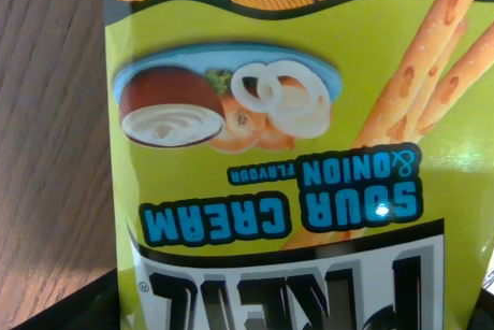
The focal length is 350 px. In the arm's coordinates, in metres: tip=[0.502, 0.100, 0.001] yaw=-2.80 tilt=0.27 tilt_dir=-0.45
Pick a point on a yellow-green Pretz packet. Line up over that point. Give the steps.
Yellow-green Pretz packet: at (329, 89)
Spot straight below the gripper: (276, 284)
Gap right in the picture ≈ 0.013 m
Gap up in the picture ≈ 0.053 m
Picture right, in the arm's axes = (cos(yaw), sin(yaw)) = (cos(-2.80), sin(-2.80)) = (-0.942, -0.335)
Picture up, in the arm's axes = (-sin(yaw), cos(yaw)) = (0.335, -0.942)
Move = gap right · picture right + gap up · picture up = 0.013 · (-0.942, -0.335) + 0.053 · (0.335, -0.942) = (0.006, -0.054) m
Goal = tip + move = (0.502, 0.100) + (0.006, -0.054) = (0.508, 0.046) m
Length of the move = √(0.006² + (-0.054)²) = 0.054 m
Already lined up (within 0.02 m)? 0.054 ≥ 0.02, so no
